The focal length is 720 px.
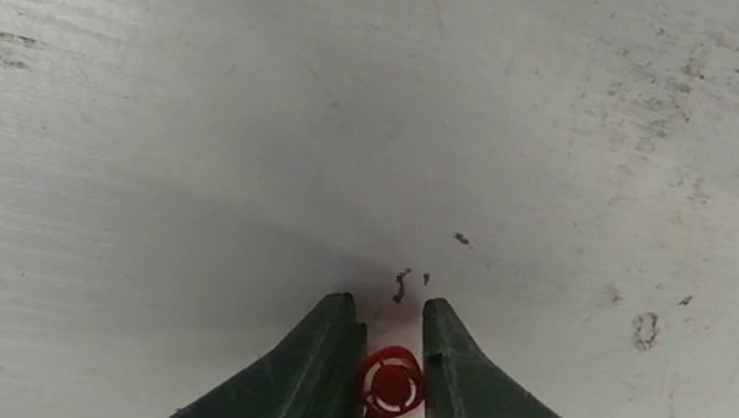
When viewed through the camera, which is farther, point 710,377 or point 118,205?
point 710,377

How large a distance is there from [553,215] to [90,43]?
0.300 ft

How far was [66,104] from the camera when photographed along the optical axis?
12.2 cm

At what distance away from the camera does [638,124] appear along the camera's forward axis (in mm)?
137

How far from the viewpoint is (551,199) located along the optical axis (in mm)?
144

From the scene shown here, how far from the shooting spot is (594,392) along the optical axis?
17.4cm

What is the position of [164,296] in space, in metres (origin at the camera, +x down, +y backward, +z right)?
(0.017, -0.144, -0.040)

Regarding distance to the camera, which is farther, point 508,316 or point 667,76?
point 508,316

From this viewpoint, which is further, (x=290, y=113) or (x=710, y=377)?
(x=710, y=377)

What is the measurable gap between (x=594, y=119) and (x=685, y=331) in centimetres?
6.5

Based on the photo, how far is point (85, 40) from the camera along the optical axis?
0.117m

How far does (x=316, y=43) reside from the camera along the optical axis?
0.401 feet

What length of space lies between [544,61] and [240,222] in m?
0.064

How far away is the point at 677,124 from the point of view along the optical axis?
0.138 meters

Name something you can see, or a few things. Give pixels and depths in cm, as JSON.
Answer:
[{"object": "small red cap", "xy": [390, 385], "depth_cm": 13.6}]

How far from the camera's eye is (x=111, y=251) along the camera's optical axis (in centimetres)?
13.7

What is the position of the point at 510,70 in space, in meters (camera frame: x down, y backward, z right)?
(-0.025, -0.129, 0.026)

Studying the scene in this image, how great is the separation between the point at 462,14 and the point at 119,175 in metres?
0.066
